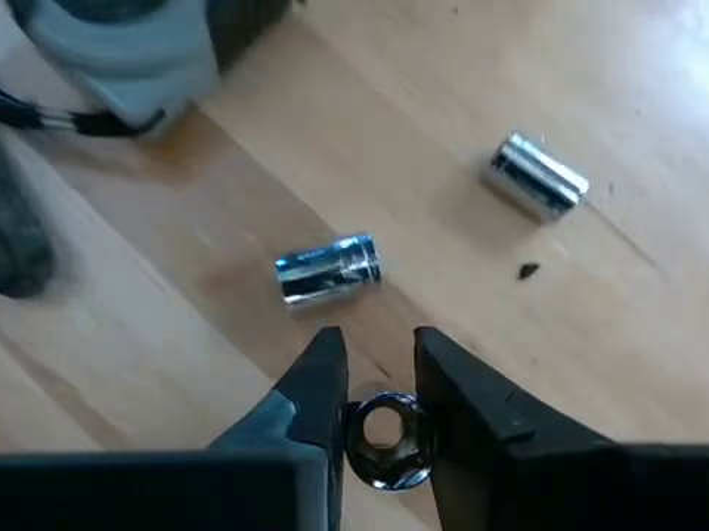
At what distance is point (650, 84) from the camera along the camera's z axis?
0.163 meters

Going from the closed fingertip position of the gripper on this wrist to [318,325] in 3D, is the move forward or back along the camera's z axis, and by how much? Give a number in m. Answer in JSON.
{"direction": "forward", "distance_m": 0.026}

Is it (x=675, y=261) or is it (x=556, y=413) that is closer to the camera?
(x=556, y=413)

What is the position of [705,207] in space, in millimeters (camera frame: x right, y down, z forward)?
(112, -19, 156)

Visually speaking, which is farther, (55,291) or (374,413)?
(55,291)

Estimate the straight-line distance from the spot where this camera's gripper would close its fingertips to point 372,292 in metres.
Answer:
0.032

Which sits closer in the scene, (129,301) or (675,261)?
(129,301)

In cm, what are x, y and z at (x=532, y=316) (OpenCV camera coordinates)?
(5.2, 1.5, 14.3)

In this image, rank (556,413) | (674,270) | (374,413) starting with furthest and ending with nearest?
(674,270), (374,413), (556,413)

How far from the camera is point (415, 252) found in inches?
5.62

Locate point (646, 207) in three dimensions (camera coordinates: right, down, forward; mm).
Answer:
(92, -18, 154)

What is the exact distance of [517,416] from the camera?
66 millimetres

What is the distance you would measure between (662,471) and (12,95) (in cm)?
17.4

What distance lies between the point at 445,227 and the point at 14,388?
12.8 cm

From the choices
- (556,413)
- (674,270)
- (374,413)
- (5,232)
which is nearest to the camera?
(556,413)

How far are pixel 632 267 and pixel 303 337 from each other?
103mm

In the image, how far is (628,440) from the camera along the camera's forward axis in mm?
139

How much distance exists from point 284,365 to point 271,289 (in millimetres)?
21

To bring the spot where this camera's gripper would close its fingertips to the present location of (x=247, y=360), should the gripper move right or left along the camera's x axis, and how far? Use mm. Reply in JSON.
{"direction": "left", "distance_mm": 36}

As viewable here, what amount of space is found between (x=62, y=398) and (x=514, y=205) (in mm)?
140

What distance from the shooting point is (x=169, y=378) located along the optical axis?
128 millimetres

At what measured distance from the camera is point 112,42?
0.112m

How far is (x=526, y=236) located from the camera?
14.8 centimetres

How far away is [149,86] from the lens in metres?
0.118

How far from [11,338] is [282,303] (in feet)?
0.243

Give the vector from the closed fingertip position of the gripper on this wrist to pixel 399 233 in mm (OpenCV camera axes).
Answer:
(7, -28, 34)

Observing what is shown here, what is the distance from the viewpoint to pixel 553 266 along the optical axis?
0.481 ft
